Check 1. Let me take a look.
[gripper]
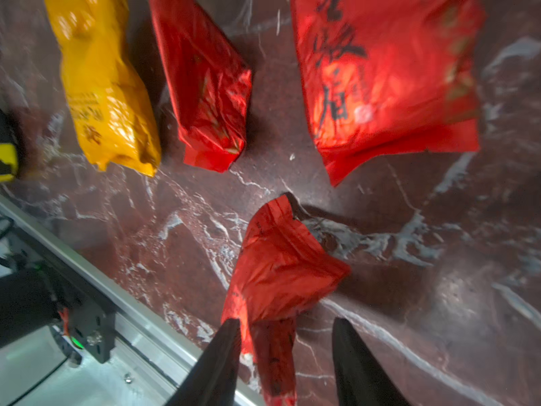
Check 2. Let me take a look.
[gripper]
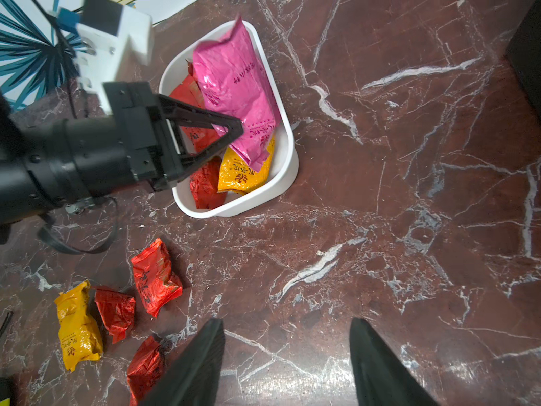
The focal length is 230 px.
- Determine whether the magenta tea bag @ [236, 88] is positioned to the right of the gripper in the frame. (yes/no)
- No
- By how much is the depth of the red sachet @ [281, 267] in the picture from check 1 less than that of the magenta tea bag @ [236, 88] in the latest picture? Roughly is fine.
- 162 millimetres
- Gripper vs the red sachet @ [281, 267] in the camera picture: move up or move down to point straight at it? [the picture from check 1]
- Up
